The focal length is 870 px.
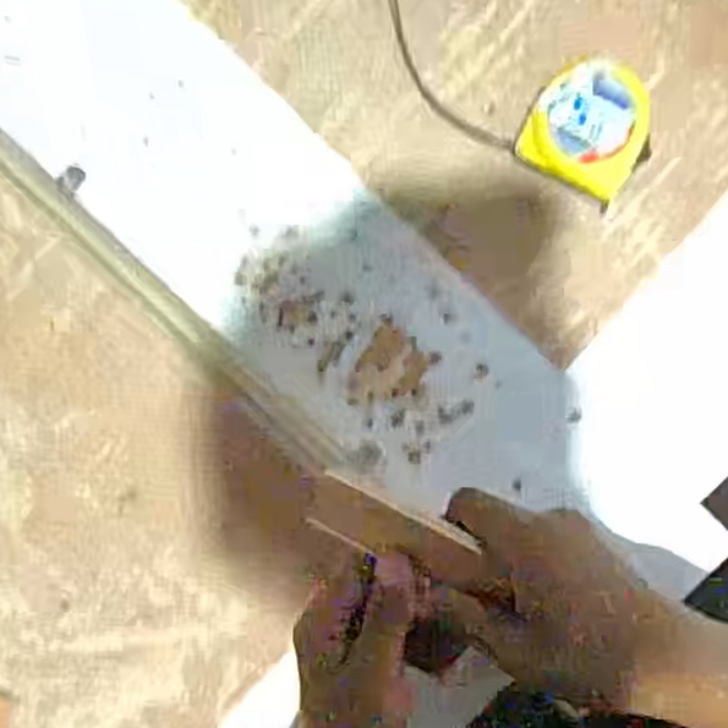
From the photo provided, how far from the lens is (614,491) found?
51.4 centimetres

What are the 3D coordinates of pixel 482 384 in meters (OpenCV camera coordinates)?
(0.073, 0.015, 0.526)

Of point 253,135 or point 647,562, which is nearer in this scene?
point 647,562

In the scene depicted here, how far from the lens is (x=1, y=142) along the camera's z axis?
1.845 ft

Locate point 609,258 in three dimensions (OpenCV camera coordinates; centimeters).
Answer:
(14.8, -5.9, 53.0)

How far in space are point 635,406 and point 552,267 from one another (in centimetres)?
9.8

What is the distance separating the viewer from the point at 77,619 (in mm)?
571

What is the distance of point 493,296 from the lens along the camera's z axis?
537 mm

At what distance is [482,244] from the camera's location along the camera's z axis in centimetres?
54.0

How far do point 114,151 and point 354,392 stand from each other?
0.201m

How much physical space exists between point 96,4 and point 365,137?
17.8cm

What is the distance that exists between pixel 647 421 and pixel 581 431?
4.3 cm

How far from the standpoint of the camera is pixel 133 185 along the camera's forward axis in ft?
1.841

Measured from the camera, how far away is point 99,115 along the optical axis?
0.569 meters

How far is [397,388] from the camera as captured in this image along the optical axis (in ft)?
1.741

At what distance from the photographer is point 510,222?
539 mm

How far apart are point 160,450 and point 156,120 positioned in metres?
0.196

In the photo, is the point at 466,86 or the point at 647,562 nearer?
the point at 647,562

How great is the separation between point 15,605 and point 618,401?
1.354ft

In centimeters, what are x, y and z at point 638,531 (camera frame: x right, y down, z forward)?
(16.6, 10.1, 50.3)
